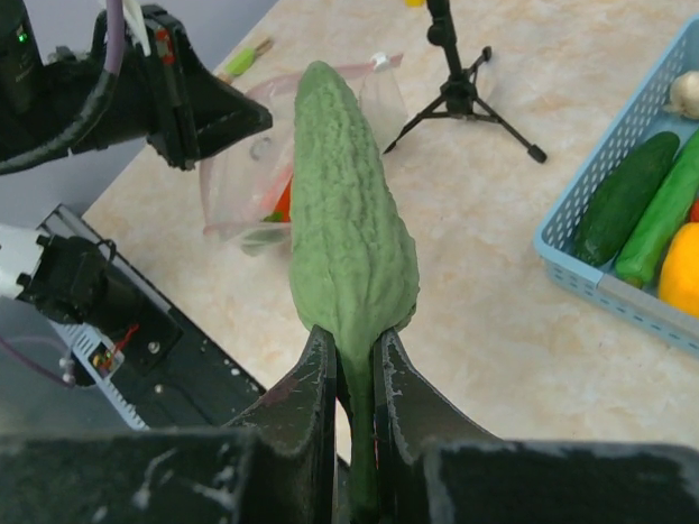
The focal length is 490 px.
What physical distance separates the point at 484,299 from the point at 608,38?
36.5 centimetres

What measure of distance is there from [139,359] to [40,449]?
2.041 feet

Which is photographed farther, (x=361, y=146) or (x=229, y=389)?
(x=229, y=389)

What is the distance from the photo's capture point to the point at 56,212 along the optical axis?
0.843 metres

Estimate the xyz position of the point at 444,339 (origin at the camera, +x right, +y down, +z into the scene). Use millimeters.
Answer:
(95, 77, 477)

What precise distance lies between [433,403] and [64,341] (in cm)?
72.3

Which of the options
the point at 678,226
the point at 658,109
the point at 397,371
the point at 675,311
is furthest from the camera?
the point at 658,109

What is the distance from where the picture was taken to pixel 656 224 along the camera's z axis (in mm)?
414

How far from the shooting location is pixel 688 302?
35.9 centimetres

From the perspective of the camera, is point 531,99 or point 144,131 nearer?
point 144,131

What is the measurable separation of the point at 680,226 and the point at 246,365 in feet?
1.499

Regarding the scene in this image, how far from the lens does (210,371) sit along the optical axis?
0.562m

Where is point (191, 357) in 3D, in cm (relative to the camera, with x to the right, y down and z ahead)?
(-18.6, 11.3, 58.1)

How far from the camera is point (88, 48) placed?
2.484 feet

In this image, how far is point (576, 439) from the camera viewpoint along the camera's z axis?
388 mm

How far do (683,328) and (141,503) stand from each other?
0.388m

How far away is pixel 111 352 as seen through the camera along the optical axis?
62.9 cm

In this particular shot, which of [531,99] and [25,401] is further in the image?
[25,401]

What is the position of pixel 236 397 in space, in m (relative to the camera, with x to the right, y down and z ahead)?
(-0.123, 0.148, 0.535)

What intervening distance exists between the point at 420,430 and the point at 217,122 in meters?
0.355

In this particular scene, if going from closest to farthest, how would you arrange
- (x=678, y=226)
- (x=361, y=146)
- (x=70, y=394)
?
(x=361, y=146) < (x=678, y=226) < (x=70, y=394)

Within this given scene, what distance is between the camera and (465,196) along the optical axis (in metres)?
0.543

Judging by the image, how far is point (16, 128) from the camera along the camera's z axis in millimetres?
276
